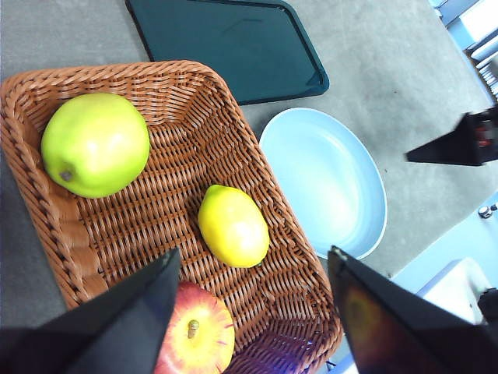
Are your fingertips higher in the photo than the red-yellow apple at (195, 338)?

Yes.

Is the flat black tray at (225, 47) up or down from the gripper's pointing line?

For pointing at the flat black tray at (225, 47), the required vertical shift in gripper coordinates is up.

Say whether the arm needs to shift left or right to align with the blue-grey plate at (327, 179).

Right, that's it.

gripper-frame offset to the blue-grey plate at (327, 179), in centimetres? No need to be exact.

It's 10 centimetres right, 8 centimetres down and 33 centimetres forward in the gripper's frame.

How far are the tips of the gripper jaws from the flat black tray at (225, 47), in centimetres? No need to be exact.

The gap is 39 centimetres.

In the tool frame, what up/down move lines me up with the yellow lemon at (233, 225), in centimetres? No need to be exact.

The up/down offset of the yellow lemon at (233, 225) from the tool axis, in the gripper's own frame, is 6 centimetres down.

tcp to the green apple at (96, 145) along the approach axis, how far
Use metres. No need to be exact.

Roughly 0.13 metres.

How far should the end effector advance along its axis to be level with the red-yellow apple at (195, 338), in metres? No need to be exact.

Approximately 0.07 metres.

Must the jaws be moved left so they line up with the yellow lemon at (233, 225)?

yes

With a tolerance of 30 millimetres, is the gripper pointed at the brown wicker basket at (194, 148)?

no

